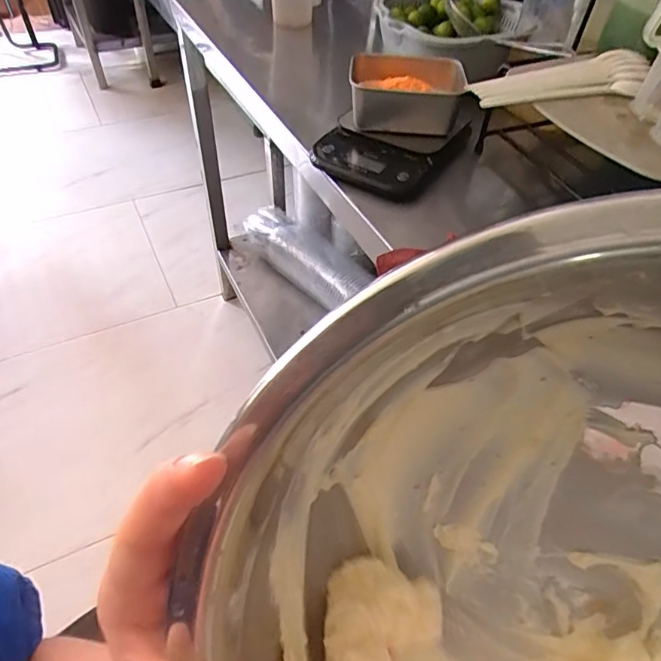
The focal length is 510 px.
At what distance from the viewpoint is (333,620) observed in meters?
0.194

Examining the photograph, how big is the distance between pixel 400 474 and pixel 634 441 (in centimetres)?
9.5

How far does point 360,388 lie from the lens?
6.65 inches

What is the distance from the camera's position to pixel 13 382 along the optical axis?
127.3 centimetres

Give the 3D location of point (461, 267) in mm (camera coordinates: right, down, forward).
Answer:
(30, -15, 117)

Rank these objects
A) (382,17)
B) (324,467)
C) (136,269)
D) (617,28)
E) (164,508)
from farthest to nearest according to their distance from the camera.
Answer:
(136,269) > (382,17) > (617,28) > (324,467) > (164,508)

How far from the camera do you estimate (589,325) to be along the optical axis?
0.190 metres

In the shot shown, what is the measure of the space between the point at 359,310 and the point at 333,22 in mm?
1250

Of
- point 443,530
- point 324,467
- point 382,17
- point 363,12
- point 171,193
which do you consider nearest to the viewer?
point 324,467

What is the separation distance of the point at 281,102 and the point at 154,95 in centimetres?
161.2

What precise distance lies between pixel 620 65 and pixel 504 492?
1.686ft

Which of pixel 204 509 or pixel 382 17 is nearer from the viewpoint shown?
pixel 204 509

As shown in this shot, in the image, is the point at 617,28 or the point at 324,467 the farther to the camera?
the point at 617,28

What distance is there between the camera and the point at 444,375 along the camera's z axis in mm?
209

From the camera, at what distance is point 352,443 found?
203 mm

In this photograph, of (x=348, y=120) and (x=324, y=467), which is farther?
(x=348, y=120)

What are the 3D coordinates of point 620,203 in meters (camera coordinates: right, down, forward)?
(0.061, -0.027, 0.106)

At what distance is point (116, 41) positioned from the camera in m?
2.194

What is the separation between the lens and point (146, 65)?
2.393 m

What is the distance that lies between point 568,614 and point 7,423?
1.366 m

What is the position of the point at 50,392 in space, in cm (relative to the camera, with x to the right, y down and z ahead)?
(-72.3, 16.0, 130.2)

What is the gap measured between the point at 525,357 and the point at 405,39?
0.626 metres

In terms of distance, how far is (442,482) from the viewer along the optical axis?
22.0cm
